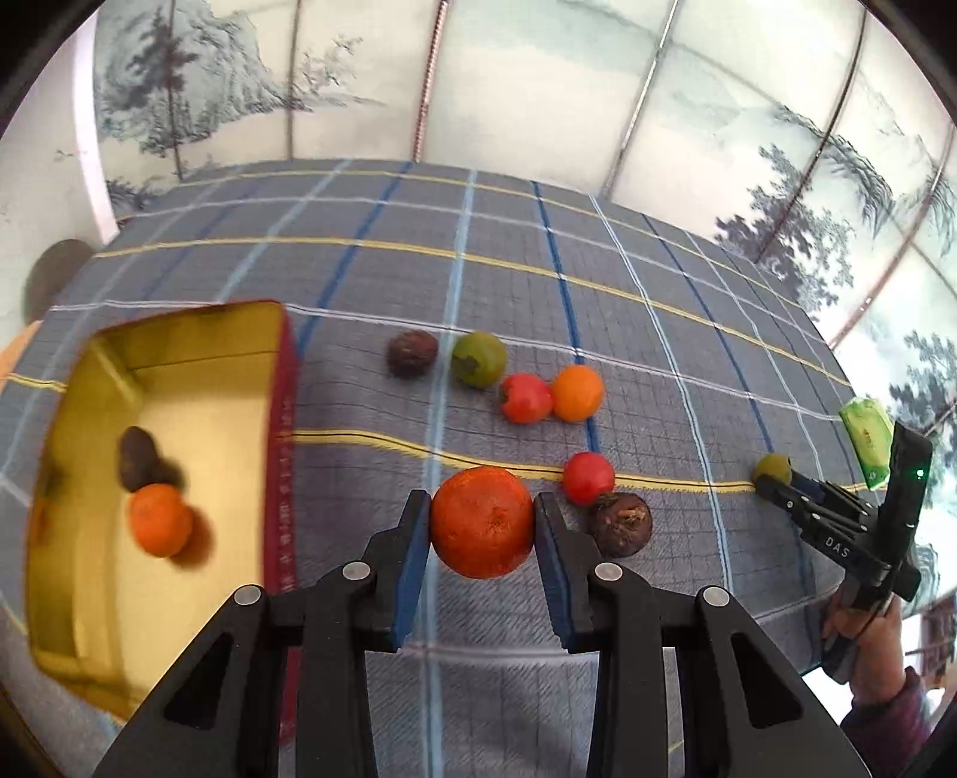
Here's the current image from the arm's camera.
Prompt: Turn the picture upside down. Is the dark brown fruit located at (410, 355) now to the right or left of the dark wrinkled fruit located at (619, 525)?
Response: right

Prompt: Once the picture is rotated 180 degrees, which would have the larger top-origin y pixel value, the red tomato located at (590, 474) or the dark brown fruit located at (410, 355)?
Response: the dark brown fruit

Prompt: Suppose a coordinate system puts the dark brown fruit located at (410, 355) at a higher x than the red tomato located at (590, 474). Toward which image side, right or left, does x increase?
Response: left

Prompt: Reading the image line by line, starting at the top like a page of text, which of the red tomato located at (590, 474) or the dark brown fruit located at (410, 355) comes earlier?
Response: the dark brown fruit

